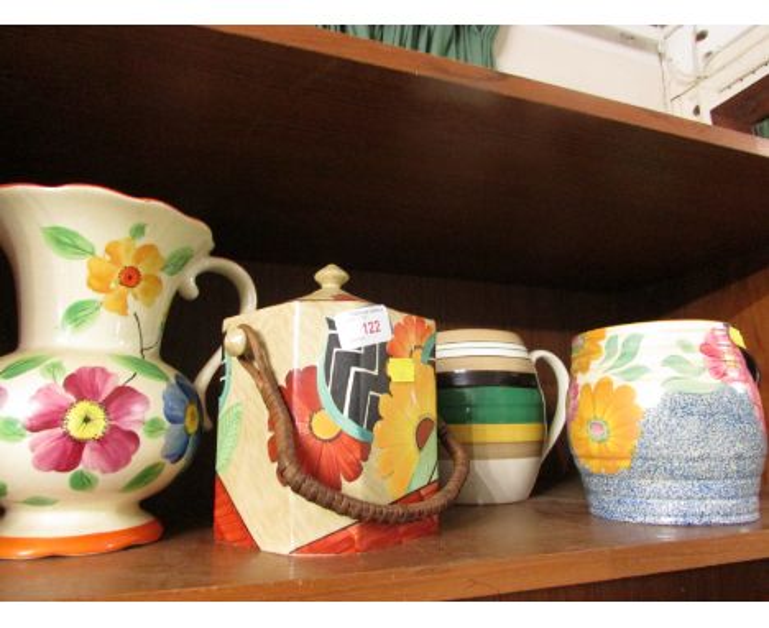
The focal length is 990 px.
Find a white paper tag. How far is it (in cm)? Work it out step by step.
Pixel: (363, 326)
Edge pixels: (337, 331), (388, 323)
Size in pixels = sqrt((388 - 337)^2 + (331 - 323)^2) = 52 px
Physical size ≈ 2.9 cm
Distance = focal length * physical size / size in pixels = 990 * 2.9 / 52 = 55.2 cm
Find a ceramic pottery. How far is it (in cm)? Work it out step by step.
Pixel: (332, 418)
Edge pixels: (286, 553), (368, 303)
Size in pixels = sqrt((368 - 286)^2 + (553 - 303)^2) = 263 px
Physical size ≈ 14.5 cm
Distance = focal length * physical size / size in pixels = 990 * 14.5 / 263 = 54.6 cm
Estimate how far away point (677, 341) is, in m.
0.598
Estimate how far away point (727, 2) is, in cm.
61.5
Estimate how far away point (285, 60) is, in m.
0.506
